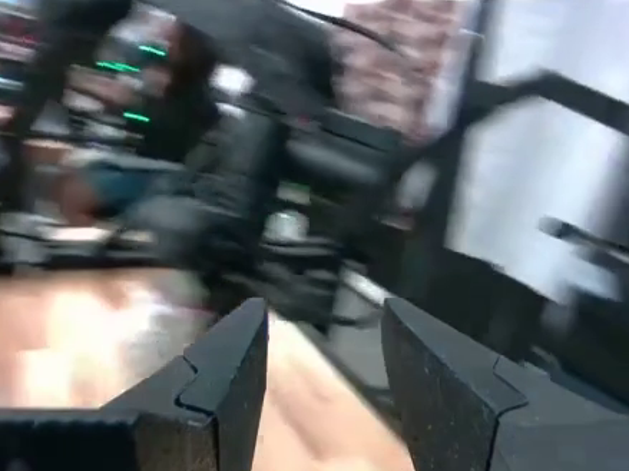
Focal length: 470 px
Question: What is the distance between the camera and pixel [344, 139]? I need it in m. Answer in JSON.
Answer: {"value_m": 0.360}

Question: What is the distance between the camera and pixel [245, 188]? I need it in m. Answer in JSON.
Answer: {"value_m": 0.360}

Question: What is the distance between the camera and pixel [513, 39]? I need it in m. Answer in JSON.
Answer: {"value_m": 1.997}

Question: What is the distance between the camera and pixel [131, 327]? I need it in m. Answer in JSON.
Answer: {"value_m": 0.537}

Question: What is the distance between the camera and pixel [578, 17]? I need it in m. Answer in JSON.
Answer: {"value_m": 1.802}

Question: What is the distance between the camera and pixel [99, 278]? I need it in m. Answer in JSON.
Answer: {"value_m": 0.643}

Question: please estimate depth for pixel [562, 381]
I need it in m. Answer in JSON.
Answer: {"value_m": 1.249}

